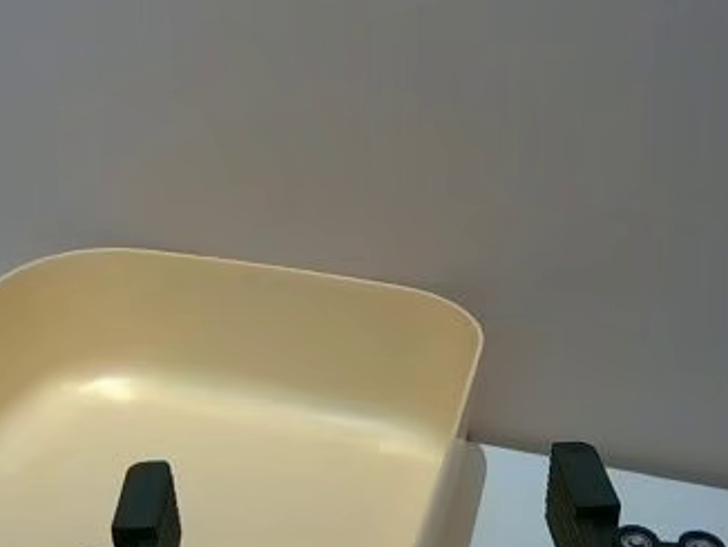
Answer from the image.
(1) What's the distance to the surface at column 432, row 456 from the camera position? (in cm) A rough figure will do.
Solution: 44 centimeters or so.
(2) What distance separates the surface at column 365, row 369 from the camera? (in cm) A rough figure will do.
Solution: Approximately 46 centimeters.
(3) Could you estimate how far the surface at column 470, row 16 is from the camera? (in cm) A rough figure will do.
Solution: Roughly 38 centimeters.
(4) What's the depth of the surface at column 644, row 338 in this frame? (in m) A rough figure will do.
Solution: I'd say 0.42 meters.
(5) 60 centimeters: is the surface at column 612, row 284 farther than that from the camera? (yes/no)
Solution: no
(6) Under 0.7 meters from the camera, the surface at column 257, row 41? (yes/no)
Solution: yes
